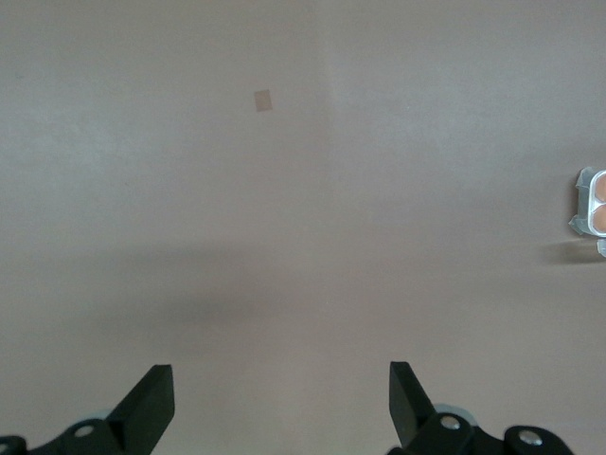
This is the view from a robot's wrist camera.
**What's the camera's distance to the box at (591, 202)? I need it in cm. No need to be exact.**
The camera is 54 centimeters from the box at (591, 202).

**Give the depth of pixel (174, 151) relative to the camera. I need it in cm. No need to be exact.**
Approximately 56 centimeters.

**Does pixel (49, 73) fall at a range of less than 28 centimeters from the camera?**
No.

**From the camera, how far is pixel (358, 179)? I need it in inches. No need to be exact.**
Roughly 22 inches.

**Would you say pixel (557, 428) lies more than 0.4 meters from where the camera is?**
Yes.

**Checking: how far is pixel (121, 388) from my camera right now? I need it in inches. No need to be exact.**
24 inches, roughly.

